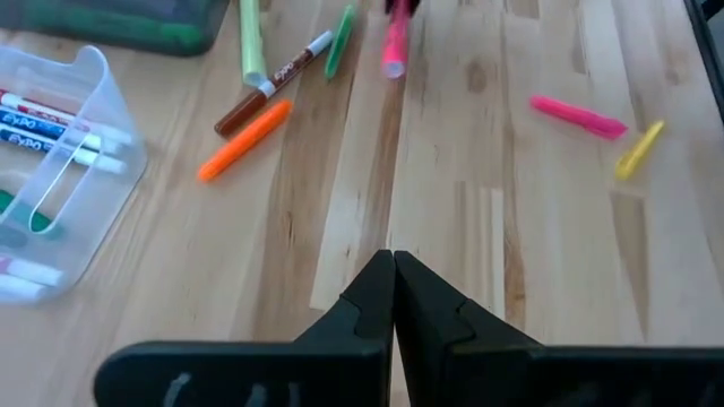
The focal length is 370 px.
<question>Is the spot at pixel <128, 309> less than 6.8 inches from the camera?</question>
<answer>no</answer>
<question>Which is the more faraway one, the spot at pixel <294, 156> or the spot at pixel <544, 120>?</question>
<answer>the spot at pixel <544, 120></answer>
<question>What distance separates the spot at pixel <585, 340> from the camera? A rough figure will do.</question>
<answer>10 inches</answer>
